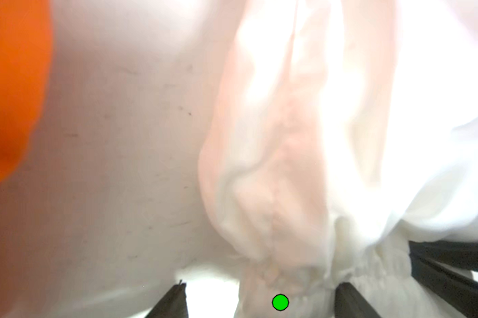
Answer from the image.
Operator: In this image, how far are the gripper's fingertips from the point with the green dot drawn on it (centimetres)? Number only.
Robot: 0.9
